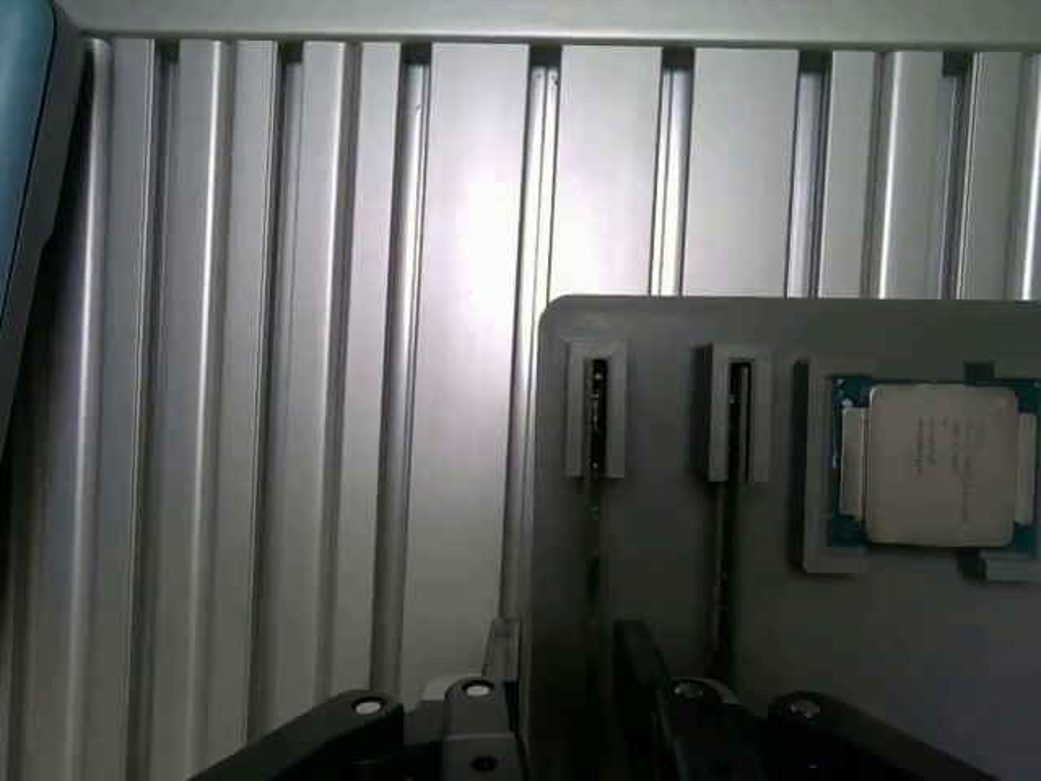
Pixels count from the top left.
The width of the square silver processor chip seen at 926,464 is 3.9 centimeters.
The depth of the ribbed aluminium table seen at 326,407 is 19.4 centimeters.
From the lens, the grey holder block seen at 711,431 is about 16.4 centimeters away.
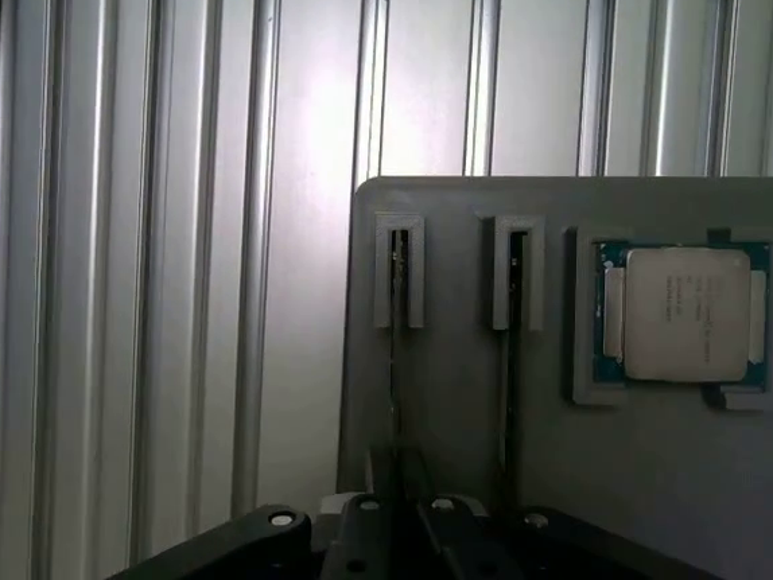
The width of the square silver processor seen at 687,312 is 4.1 centimeters.
The depth of the square silver processor seen at 687,312 is 16.9 centimeters.
From the lens, the grey holder seen at 462,446 is about 18.7 centimeters away.
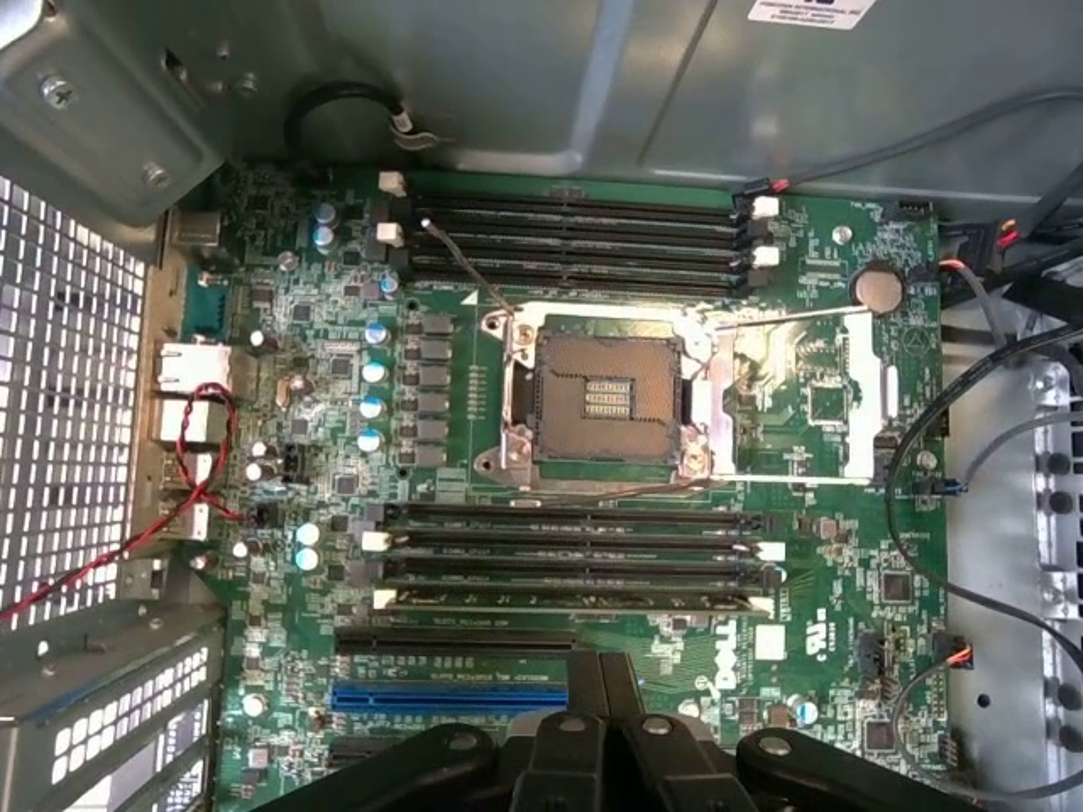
The width of the open processor socket seen at 601,396 is 7.0 centimeters.
The depth of the open processor socket seen at 601,396 is 26.6 centimeters.
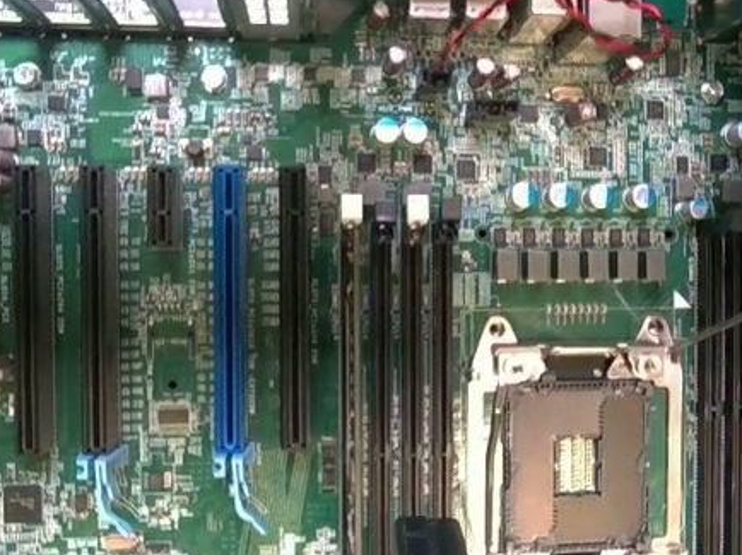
The width of the empty processor socket seen at 575,458 is 4.8 centimeters.
The depth of the empty processor socket seen at 575,458 is 22.9 centimeters.
